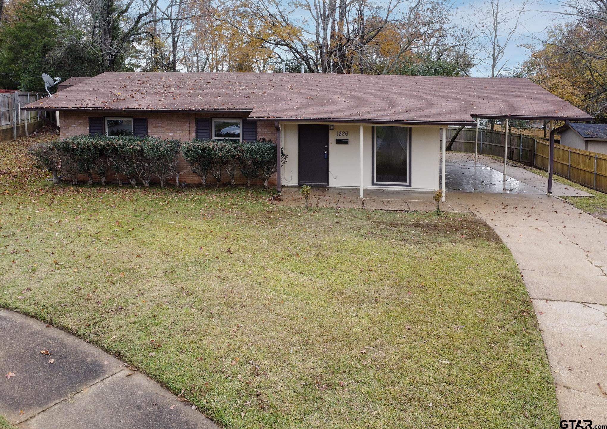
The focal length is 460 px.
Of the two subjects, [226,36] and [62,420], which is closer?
[62,420]

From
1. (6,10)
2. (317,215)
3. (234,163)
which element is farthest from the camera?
(6,10)

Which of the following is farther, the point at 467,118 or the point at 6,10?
the point at 6,10

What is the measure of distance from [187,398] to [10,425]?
4.67 feet

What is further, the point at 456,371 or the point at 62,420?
the point at 456,371

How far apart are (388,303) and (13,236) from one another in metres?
7.28

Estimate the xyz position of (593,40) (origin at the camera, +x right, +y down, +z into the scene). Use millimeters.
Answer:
(15648, -9410, 24844)

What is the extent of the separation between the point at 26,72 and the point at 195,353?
93.4 feet

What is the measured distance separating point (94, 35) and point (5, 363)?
1118 inches

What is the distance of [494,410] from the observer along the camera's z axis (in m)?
4.20

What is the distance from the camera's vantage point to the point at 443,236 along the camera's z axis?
9.75 metres

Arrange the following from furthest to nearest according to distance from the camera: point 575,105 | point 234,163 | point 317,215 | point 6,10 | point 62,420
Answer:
point 6,10 → point 575,105 → point 234,163 → point 317,215 → point 62,420

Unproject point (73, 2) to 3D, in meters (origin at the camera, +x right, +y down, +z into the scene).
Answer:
(-18.22, -16.80, 36.41)

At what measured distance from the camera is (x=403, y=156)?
1483cm

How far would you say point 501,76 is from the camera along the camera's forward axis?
32562 millimetres

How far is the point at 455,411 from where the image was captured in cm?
418

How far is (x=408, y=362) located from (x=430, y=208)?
8.04 m

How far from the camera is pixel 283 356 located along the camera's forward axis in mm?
5035

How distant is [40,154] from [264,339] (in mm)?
11665

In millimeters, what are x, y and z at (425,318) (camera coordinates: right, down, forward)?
(1580, 1348, 5941)

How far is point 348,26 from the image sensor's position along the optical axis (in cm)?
2938

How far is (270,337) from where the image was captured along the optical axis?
5418 millimetres

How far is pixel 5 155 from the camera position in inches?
708
